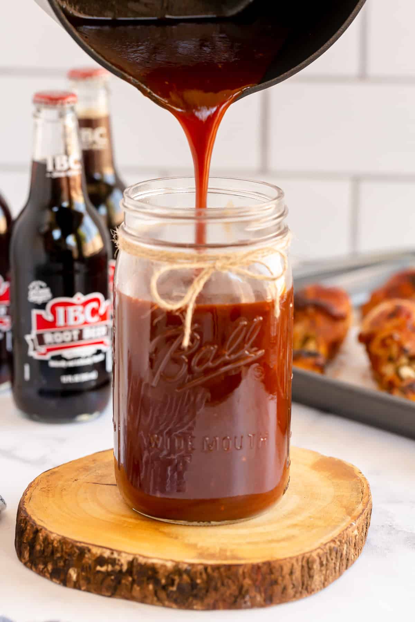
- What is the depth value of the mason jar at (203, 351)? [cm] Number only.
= 66.3
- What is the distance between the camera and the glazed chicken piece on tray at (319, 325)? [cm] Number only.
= 99.9
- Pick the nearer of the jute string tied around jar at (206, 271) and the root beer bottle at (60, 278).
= jute string tied around jar
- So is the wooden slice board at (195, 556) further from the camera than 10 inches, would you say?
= yes
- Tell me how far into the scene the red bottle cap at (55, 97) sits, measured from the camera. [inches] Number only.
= 31.8
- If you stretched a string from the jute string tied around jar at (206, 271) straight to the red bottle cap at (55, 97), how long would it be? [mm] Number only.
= 215
